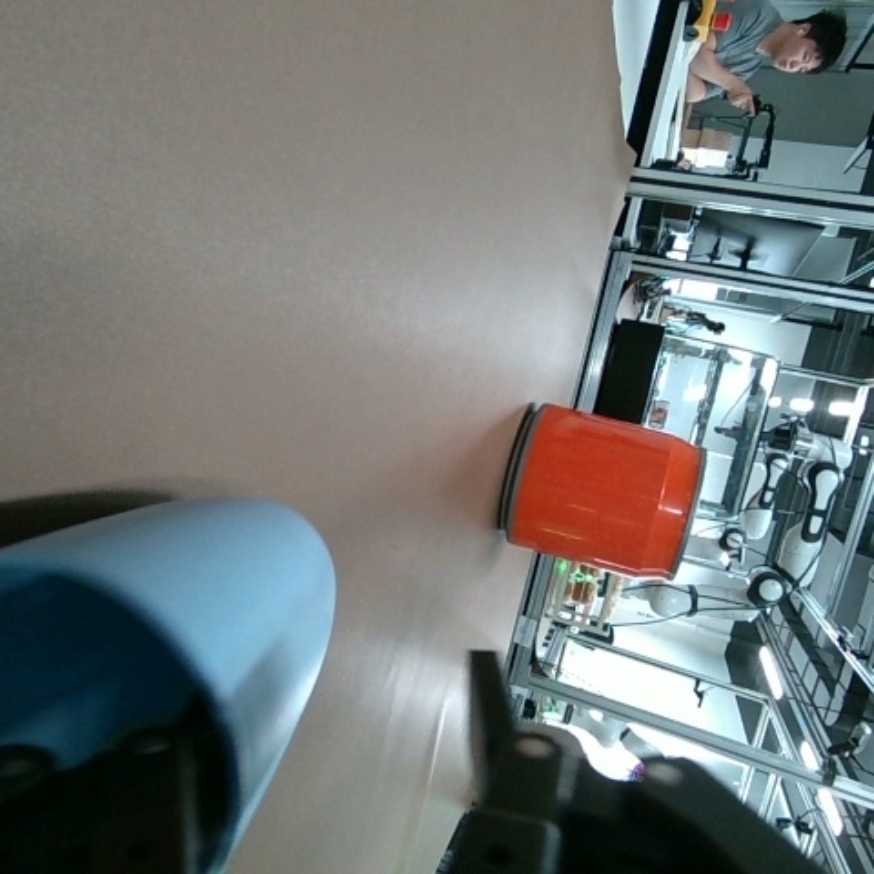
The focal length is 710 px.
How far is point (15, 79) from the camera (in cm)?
13.9
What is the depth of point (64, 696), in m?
0.17
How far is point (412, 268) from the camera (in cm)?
37.1
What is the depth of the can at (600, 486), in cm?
81.4
